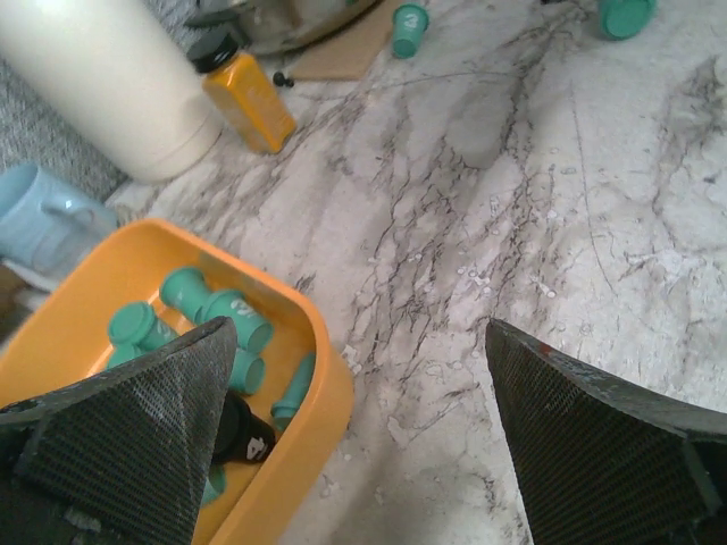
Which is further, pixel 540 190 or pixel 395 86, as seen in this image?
pixel 395 86

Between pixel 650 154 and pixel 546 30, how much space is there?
0.552 ft

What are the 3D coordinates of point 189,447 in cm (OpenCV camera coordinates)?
(-4.5, 4.5, 11.5)

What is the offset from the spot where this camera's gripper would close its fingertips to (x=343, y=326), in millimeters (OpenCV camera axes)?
(-7, 16, 141)

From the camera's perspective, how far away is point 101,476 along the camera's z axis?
3.10 inches

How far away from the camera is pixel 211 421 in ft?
0.433

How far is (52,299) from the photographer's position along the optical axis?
319 mm

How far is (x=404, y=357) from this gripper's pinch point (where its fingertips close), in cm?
12.1

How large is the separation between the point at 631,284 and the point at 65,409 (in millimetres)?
251

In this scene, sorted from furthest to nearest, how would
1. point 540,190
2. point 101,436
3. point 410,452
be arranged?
point 540,190
point 410,452
point 101,436

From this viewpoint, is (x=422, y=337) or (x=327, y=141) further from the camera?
(x=327, y=141)

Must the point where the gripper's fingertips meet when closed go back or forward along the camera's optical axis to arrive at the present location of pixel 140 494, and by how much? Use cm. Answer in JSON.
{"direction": "back", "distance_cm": 5.8}

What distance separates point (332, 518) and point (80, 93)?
40.3 cm

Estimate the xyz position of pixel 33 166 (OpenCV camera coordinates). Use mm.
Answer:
(-305, -100, 407)

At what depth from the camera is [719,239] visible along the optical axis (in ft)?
0.754

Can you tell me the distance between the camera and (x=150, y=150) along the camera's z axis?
44.2 centimetres

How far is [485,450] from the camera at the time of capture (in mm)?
219

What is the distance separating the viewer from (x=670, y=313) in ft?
0.720

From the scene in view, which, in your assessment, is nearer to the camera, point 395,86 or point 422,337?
point 422,337

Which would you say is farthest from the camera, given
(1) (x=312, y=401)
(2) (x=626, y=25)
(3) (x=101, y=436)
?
(2) (x=626, y=25)

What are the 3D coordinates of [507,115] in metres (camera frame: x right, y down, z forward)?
(0.109, -0.121, 0.337)

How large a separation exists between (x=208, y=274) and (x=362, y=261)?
0.121m

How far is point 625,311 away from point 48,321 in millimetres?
376

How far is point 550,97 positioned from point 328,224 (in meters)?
0.192

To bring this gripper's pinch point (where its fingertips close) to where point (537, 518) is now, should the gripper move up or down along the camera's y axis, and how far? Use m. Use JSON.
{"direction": "down", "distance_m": 0.041}

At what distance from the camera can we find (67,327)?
330 millimetres

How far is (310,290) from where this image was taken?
0.318 meters
